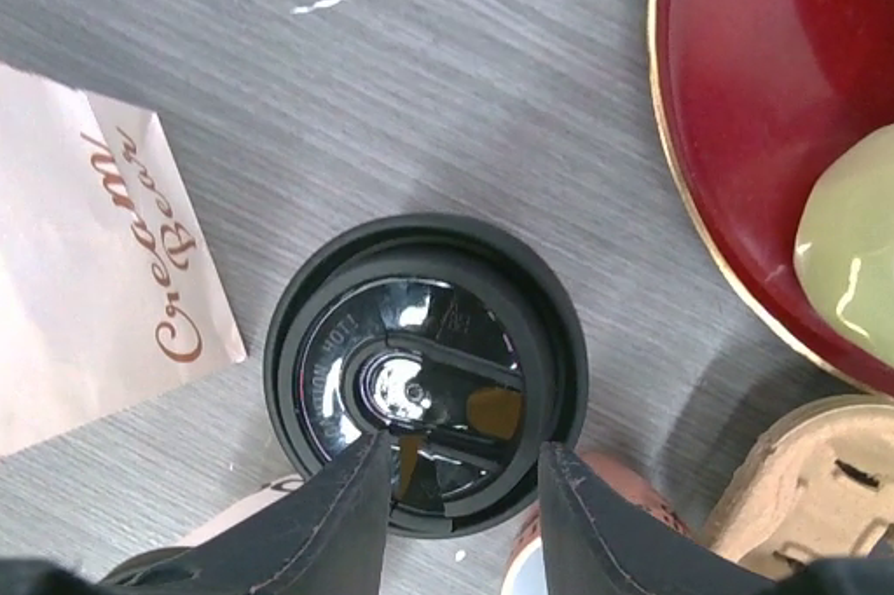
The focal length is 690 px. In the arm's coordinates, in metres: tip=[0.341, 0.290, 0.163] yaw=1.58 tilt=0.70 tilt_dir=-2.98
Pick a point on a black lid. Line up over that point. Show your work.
Black lid: at (423, 328)
Going straight down, the gripper lands at: (481, 418)
Offset right in the picture ≈ -0.016 m
Offset up in the picture ≈ 0.024 m
Picture right, in the arm's axes = (cos(yaw), sin(yaw)) = (cos(1.58), sin(1.58)) = (-0.009, 1.000)
Picture up, in the arm's axes = (-sin(yaw), cos(yaw)) = (-1.000, -0.009)
Move = offset right · picture right + offset up · picture up = -0.016 · (-0.009, 1.000) + 0.024 · (-1.000, -0.009) = (-0.024, -0.016) m
Target = tip + move = (0.341, 0.290) + (-0.024, -0.016) = (0.317, 0.274) m
Distance to move = √((-0.024)² + (-0.016)²) = 0.029 m
Lined up to begin with (within 0.02 m)? 0.029 ≥ 0.02, so no
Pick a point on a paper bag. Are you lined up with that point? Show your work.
Paper bag: at (70, 302)
Going straight down, the gripper lands at: (481, 418)
Offset right in the picture ≈ -0.124 m
Offset up in the picture ≈ 0.029 m
Picture right, in the arm's axes = (cos(yaw), sin(yaw)) = (cos(1.58), sin(1.58)) = (-0.009, 1.000)
Picture up, in the arm's axes = (-sin(yaw), cos(yaw)) = (-1.000, -0.009)
Move = offset right · picture right + offset up · picture up = -0.124 · (-0.009, 1.000) + 0.029 · (-1.000, -0.009) = (-0.028, -0.124) m
Target = tip + move = (0.341, 0.290) + (-0.028, -0.124) = (0.313, 0.166) m
Distance to move = √((-0.028)² + (-0.124)²) = 0.127 m
Lined up (within 0.02 m)? 0.127 ≥ 0.02, so no
